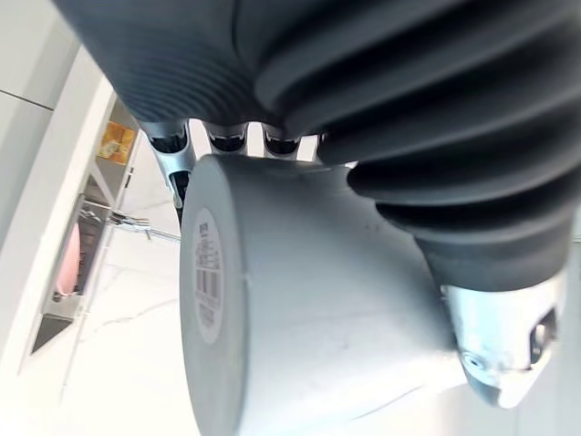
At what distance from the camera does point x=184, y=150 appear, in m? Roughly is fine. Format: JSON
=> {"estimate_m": 0.12}
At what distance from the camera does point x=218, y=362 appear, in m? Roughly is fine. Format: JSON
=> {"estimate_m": 0.08}
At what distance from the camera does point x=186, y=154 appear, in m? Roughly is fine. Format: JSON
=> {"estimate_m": 0.12}
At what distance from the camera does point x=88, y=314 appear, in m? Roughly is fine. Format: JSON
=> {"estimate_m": 0.80}
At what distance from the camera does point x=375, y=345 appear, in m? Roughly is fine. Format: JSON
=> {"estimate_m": 0.07}
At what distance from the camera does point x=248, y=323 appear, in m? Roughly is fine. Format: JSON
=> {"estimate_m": 0.07}
